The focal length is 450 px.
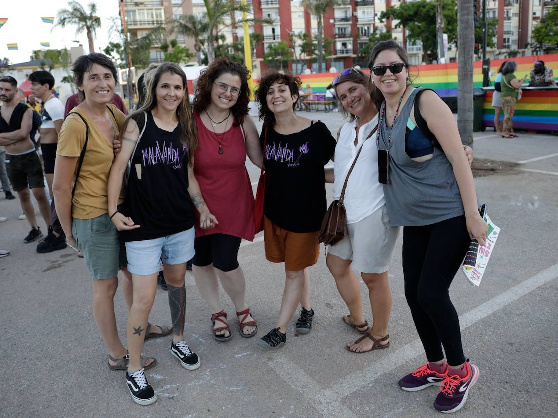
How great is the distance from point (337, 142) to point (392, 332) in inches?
54.1

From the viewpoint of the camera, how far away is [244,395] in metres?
2.54

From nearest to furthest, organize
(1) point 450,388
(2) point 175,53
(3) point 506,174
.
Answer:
(1) point 450,388 < (3) point 506,174 < (2) point 175,53

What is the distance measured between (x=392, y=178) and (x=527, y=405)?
135 centimetres

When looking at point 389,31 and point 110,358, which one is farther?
point 389,31

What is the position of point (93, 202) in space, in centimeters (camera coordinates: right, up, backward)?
(-105, 4, -254)

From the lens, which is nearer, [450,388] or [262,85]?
[450,388]

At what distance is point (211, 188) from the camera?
115 inches

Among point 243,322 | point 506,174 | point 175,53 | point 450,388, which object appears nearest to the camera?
point 450,388

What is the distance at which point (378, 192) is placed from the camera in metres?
2.56

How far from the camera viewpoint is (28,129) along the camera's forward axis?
5530mm

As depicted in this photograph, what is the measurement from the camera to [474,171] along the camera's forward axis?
771 cm

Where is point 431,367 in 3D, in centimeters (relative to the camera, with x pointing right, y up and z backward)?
(86, -89, -249)

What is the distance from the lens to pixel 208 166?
288 cm

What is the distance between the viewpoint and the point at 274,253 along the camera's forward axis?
3.09 meters

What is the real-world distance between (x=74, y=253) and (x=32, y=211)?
1.09 m

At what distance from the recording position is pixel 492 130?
12395 millimetres

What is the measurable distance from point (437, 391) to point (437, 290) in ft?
2.17

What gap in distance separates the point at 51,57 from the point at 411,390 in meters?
69.2

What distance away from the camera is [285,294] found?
10.1ft

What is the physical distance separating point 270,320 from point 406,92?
1.97 m

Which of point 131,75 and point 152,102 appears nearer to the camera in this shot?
point 152,102

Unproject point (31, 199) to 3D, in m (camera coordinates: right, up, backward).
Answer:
(-4.48, 0.17, -8.12)
